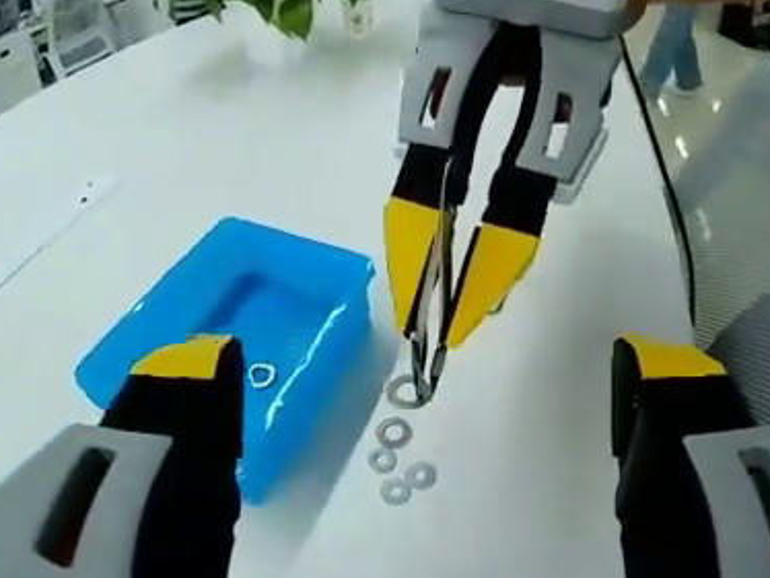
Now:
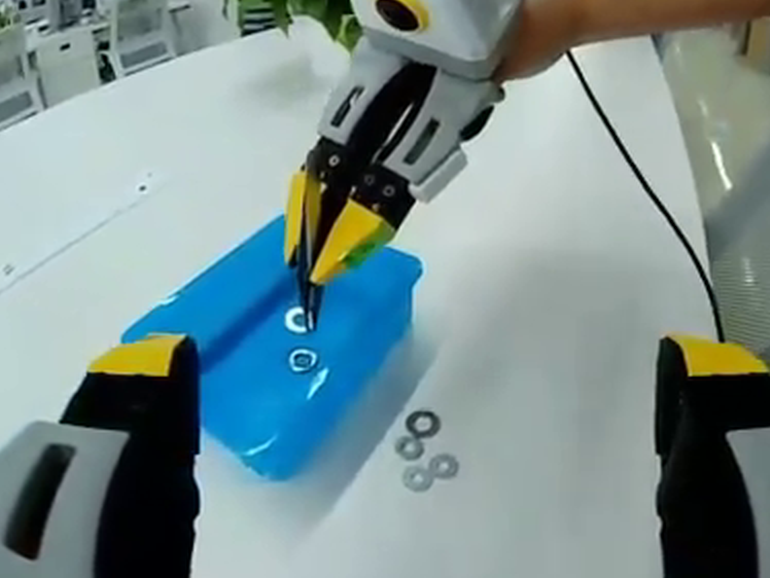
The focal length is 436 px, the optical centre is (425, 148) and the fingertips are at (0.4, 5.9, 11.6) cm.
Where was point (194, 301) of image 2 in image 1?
[157, 309]
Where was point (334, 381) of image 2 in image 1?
[299, 394]
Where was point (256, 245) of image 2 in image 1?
[203, 251]
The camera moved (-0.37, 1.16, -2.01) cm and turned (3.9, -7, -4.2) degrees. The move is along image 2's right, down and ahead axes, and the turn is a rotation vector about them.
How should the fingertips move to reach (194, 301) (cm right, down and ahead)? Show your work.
Same point in image 1: (157, 309)
Lens distortion: too large to triangulate
Depth ~ 24.3 cm
Right of the camera ~ -15.1 cm
Down from the camera ~ 10.0 cm
From the fingertips = (right, down, depth) - fingertips = (-15.1, 10.0, 24.3) - (0.4, 5.9, 11.6) = (-15.5, 4.1, 12.7) cm
Between the fingers? no
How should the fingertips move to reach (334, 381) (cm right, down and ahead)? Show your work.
Same point in image 1: (299, 394)
Lens distortion: too large to triangulate
Depth ~ 20.4 cm
Right of the camera ~ -4.8 cm
Down from the camera ~ 12.4 cm
From the fingertips = (right, down, depth) - fingertips = (-4.8, 12.4, 20.4) - (0.4, 5.9, 11.6) = (-5.2, 6.5, 8.8) cm
Between the fingers? no
